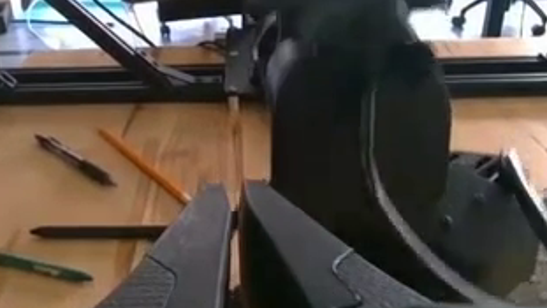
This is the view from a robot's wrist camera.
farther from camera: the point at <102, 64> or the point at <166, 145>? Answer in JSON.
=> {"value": "point at <102, 64>"}
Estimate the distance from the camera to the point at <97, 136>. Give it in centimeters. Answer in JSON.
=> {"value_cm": 60.7}
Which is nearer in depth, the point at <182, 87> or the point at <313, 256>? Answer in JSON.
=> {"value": "point at <313, 256>"}
